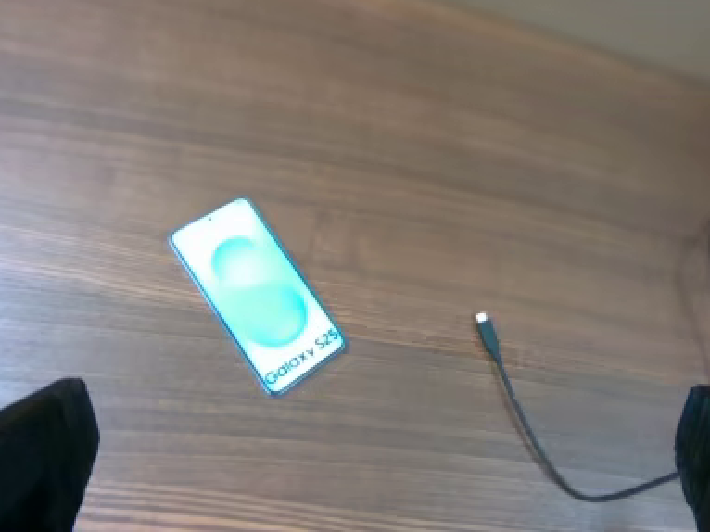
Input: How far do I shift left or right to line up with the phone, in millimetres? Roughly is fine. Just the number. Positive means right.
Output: -98
